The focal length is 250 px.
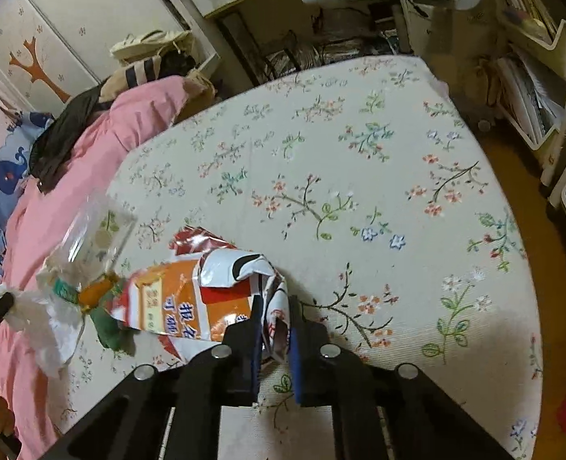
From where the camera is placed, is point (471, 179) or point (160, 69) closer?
point (471, 179)

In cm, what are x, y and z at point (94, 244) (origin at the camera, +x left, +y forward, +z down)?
(21.0, 22.1, 1.3)

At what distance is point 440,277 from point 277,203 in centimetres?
12.0

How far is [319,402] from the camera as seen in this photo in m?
0.065

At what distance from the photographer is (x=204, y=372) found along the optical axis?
65 millimetres

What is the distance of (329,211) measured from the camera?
0.159 metres

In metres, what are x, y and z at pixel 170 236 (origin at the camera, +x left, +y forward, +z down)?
(0.104, 0.214, 0.005)

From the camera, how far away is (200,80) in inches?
26.55

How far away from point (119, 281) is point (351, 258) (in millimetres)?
201

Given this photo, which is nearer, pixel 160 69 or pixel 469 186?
pixel 469 186

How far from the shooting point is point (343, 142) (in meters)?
0.189

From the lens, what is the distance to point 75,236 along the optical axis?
219mm

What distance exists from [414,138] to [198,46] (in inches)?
40.14

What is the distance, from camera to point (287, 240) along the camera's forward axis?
16.0cm

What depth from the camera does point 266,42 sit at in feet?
4.017

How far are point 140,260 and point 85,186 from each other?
0.304m

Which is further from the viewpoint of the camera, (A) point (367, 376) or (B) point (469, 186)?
(B) point (469, 186)
